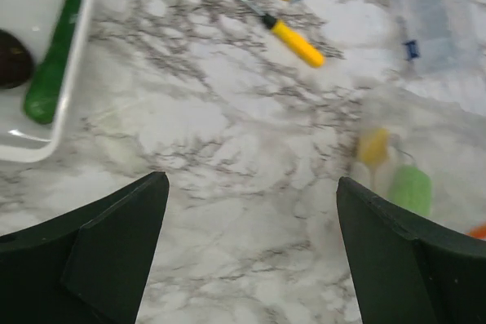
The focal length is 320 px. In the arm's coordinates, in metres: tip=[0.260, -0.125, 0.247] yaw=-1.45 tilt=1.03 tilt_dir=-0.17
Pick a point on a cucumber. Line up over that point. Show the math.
Cucumber: at (41, 102)
Spot straight below the gripper: (169, 178)
Offset right in the picture ≈ -0.118 m
Offset up in the picture ≈ 0.068 m
Picture right, in the arm's axes = (cos(yaw), sin(yaw)) = (cos(-1.45), sin(-1.45)) = (0.121, -0.993)
Picture up, in the arm's axes = (-sin(yaw), cos(yaw)) = (0.993, 0.121)
Move = offset right × picture right + offset up × picture up = -0.118 × (0.121, -0.993) + 0.068 × (0.993, 0.121) = (0.053, 0.125) m
New position = tip + move = (0.260, -0.125) + (0.053, 0.125) = (0.313, 0.000) m
Distance to move = √(0.053² + 0.125²) = 0.136 m
Lined up already (within 0.02 m)? 0.136 ≥ 0.02, so no
